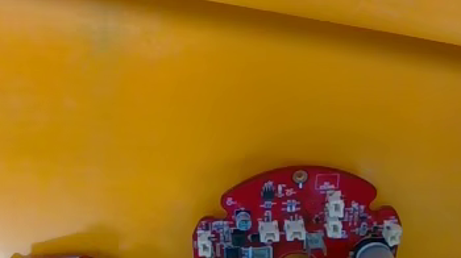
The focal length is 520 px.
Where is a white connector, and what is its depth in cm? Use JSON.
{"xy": [293, 229], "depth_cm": 21.9}
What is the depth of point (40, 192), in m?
0.230
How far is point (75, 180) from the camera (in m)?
0.229
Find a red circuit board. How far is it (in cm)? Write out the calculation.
Position in the image: (308, 203)
Opposite edges: (194, 245), (395, 245)
Size in pixels = 395 - 194 = 201 px
Physical size ≈ 8.8 cm
Depth = focal length × physical size / size in pixels = 520 × 8.8 / 201 = 22.8 cm
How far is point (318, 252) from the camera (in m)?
0.233
